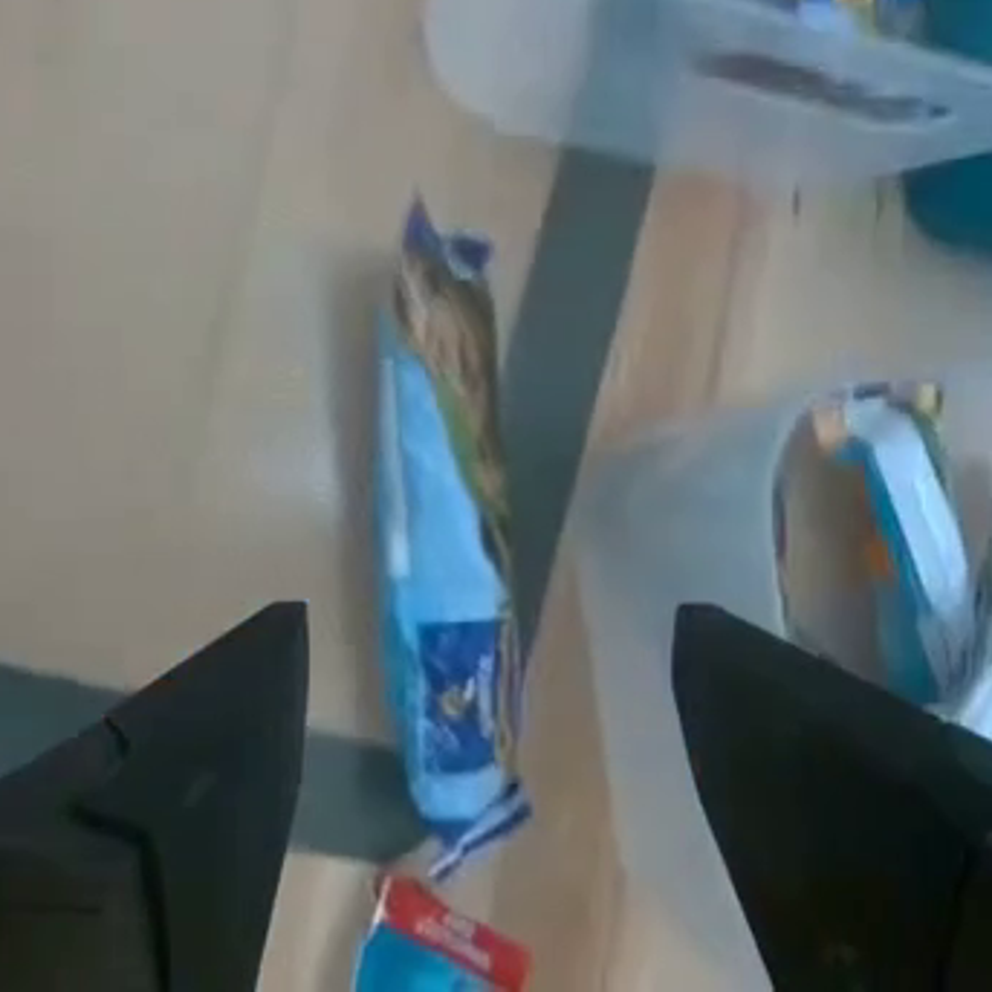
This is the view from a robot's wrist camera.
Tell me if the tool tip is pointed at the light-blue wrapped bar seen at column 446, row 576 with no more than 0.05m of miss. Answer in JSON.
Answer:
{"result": true}
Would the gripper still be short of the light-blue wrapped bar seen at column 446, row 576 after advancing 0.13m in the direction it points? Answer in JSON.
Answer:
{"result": false}
